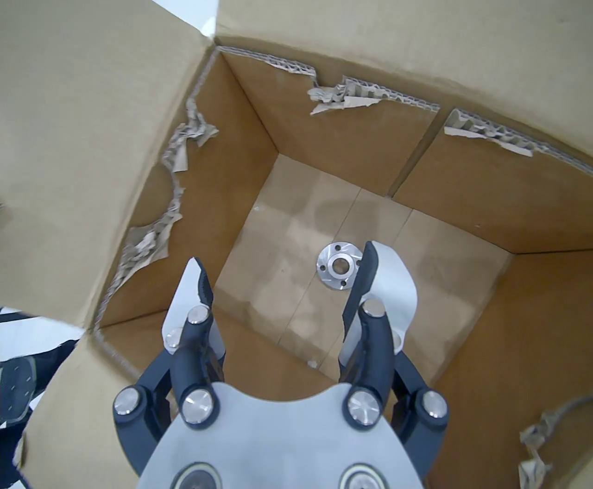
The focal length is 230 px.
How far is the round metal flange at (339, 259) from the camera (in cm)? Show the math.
Real size: about 5.6 cm
Edges: (330, 287), (345, 241)
Size in the image = sqrt((345 - 330)^2 + (287 - 241)^2) = 48 px
Depth = focal length * real size / size in the image = 230 * 5.6 / 48 = 26.8 cm
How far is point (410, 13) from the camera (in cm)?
9.3
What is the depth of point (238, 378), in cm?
20.8
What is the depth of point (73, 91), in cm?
11.5
